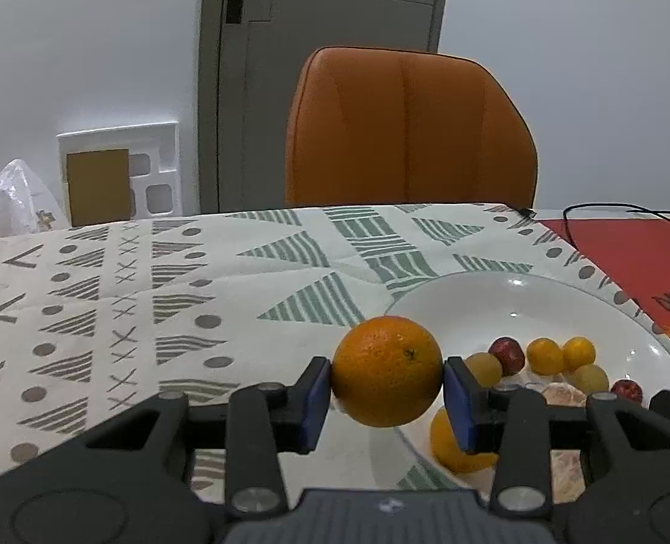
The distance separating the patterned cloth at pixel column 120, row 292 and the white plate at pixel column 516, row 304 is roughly 30.2 cm.
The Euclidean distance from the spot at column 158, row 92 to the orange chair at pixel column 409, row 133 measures 106.4 cm.
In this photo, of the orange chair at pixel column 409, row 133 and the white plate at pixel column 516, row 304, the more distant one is the orange chair.
